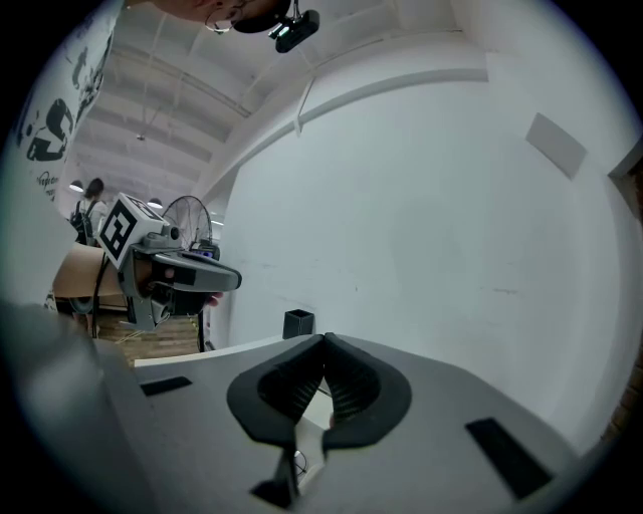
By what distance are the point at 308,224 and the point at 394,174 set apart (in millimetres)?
448

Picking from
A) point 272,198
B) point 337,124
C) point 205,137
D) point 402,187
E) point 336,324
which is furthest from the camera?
point 205,137

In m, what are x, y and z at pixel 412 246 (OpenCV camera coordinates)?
(0.302, -0.033, 0.465)

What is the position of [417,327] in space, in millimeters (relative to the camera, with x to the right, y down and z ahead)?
(305, 229, 414)

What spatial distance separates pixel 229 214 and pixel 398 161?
1608mm

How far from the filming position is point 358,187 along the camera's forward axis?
61.7cm

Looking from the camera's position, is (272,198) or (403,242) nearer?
(403,242)

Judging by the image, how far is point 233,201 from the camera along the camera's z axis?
1.458 meters

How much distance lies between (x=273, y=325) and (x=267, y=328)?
0.065 metres

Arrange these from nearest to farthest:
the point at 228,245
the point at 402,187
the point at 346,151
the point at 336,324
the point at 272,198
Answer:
the point at 402,187
the point at 336,324
the point at 346,151
the point at 272,198
the point at 228,245

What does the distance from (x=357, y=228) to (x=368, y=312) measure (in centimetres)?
32.6

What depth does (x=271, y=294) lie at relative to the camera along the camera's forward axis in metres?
0.833

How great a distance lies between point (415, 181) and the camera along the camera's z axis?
47.9cm

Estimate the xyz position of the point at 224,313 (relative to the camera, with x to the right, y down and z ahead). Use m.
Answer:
(-0.894, 0.526, 1.205)

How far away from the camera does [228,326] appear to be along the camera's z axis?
1133 mm

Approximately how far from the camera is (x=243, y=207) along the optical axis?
49.51 inches

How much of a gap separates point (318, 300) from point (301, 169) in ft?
2.536

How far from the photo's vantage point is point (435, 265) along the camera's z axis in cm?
41.5

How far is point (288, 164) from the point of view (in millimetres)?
956

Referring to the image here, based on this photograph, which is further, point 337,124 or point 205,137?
point 205,137

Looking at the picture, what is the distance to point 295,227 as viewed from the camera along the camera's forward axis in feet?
2.623

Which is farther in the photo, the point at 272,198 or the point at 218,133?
the point at 218,133

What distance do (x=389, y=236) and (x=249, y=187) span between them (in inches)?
51.88
